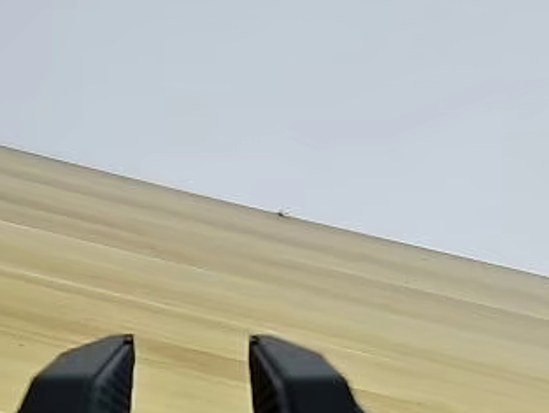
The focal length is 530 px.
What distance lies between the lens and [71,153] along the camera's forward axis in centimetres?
79.1

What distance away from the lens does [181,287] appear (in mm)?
472

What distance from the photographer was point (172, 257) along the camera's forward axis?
53.9cm

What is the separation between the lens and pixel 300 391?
0.235 feet

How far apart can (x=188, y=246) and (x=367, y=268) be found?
240 mm

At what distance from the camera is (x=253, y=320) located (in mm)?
452

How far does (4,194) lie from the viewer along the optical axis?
57.1 centimetres

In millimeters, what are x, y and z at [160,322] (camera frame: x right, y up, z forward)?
(-87, -89, 398)

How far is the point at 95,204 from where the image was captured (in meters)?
0.630

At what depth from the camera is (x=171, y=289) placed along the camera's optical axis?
46.2 cm

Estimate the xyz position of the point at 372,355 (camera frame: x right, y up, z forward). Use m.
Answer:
(0.083, -0.126, 0.457)

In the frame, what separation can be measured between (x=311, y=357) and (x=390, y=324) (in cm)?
47.5

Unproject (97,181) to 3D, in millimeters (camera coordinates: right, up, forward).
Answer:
(-244, 37, 721)

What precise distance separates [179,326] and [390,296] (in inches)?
11.68

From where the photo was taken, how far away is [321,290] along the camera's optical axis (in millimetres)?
570
